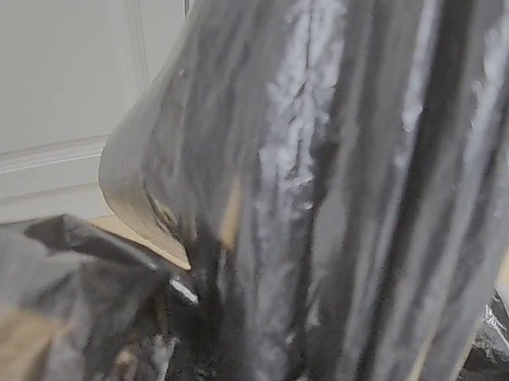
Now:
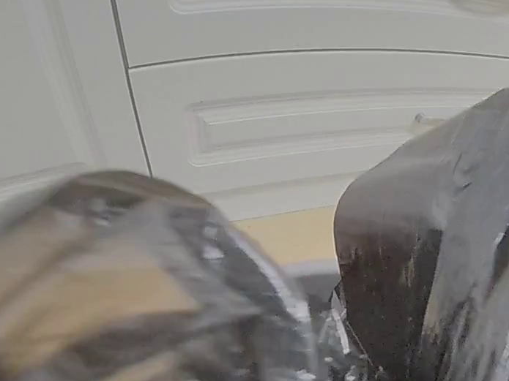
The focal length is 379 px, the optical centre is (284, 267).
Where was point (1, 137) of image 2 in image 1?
[60, 105]
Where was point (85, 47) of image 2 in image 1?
[154, 28]
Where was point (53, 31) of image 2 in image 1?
[127, 12]
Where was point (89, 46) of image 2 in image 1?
[158, 28]
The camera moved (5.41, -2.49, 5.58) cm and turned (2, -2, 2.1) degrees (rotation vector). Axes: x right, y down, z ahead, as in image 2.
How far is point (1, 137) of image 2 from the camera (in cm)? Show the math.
In image 1: (60, 105)
Lens distortion: too large to triangulate
Estimated depth ≈ 33.8 cm
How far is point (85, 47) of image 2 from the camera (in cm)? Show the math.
In image 1: (154, 28)
Lens distortion: too large to triangulate
Estimated depth ≈ 29.8 cm
